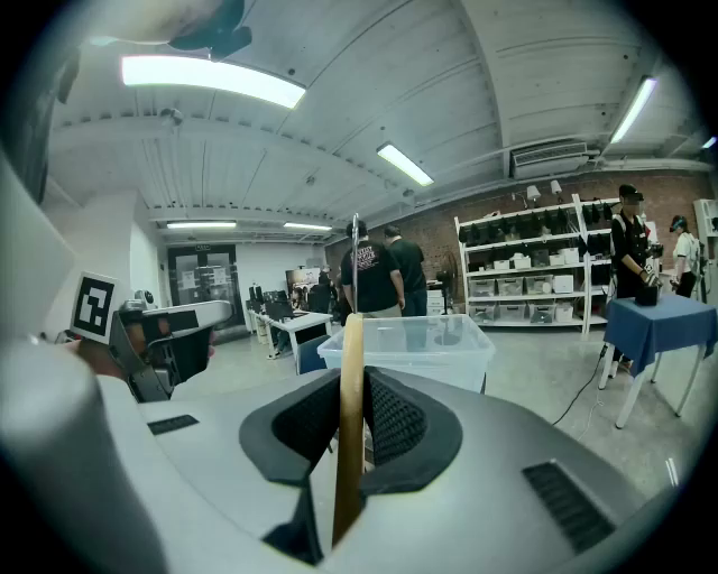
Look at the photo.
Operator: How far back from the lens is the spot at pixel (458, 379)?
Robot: 0.46 m
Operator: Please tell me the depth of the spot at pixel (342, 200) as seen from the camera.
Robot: 3.41 m
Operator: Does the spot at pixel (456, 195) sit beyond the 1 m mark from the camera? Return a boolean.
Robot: True
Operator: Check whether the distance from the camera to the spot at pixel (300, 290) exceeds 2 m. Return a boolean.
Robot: True
